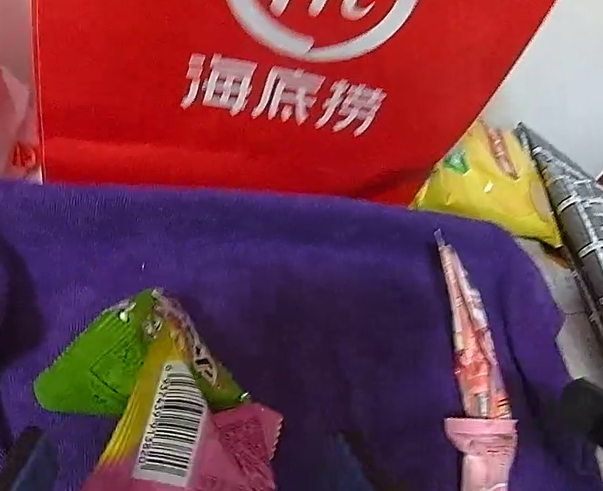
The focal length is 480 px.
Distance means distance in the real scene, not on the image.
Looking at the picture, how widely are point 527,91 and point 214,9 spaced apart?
1.229ft

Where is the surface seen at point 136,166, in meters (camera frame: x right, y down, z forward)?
(-0.080, -0.040, 0.224)

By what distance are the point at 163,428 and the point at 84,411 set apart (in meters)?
0.06

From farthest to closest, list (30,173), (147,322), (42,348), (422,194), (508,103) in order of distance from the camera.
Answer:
(508,103), (422,194), (30,173), (42,348), (147,322)

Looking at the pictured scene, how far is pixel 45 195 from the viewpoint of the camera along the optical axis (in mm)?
197

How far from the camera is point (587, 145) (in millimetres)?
528

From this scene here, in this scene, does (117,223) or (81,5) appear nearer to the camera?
(81,5)

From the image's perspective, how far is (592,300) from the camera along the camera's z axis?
0.36 meters

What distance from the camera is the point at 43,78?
6.80 inches

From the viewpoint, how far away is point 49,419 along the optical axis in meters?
0.17

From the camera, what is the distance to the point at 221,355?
0.706 feet

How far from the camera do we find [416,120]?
0.797 feet

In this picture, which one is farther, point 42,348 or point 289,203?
point 289,203

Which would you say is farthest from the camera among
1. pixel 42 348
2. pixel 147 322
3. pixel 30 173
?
pixel 30 173

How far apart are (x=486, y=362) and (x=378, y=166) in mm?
123

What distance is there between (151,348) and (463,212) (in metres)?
0.26

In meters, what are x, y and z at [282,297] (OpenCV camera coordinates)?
(-0.010, 0.027, 0.248)

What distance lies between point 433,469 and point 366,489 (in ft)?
0.51

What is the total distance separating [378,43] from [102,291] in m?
0.17

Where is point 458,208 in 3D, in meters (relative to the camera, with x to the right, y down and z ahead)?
(0.111, -0.028, 0.324)

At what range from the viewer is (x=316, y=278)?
10.34 inches

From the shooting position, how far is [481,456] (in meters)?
0.21

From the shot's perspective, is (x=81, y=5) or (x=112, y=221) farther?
(x=112, y=221)
